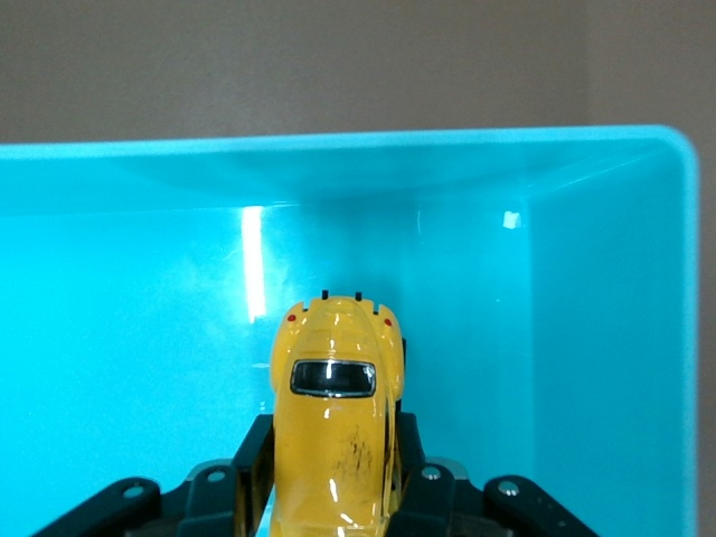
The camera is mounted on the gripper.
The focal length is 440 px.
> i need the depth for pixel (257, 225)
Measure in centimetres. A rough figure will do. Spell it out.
twenty-two centimetres
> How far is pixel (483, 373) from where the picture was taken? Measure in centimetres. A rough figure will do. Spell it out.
twenty-four centimetres
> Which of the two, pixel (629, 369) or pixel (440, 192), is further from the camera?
pixel (440, 192)
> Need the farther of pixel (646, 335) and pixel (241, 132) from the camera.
pixel (241, 132)
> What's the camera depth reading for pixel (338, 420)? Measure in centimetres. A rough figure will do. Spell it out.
fourteen centimetres
